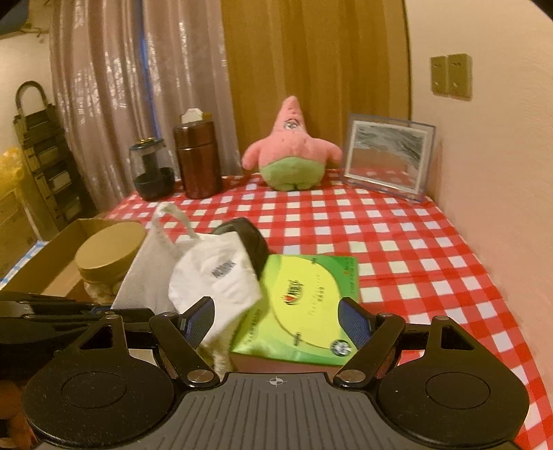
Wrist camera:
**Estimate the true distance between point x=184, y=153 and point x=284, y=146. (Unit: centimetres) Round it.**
approx 25 centimetres

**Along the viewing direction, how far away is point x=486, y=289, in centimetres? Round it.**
Approximately 28 centimetres.

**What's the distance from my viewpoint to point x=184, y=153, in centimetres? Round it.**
I'd estimate 60 centimetres.

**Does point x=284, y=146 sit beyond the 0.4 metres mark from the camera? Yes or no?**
Yes

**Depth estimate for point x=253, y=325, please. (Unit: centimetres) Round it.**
It's roughly 20 centimetres from the lens.

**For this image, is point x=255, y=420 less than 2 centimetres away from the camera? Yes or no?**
No

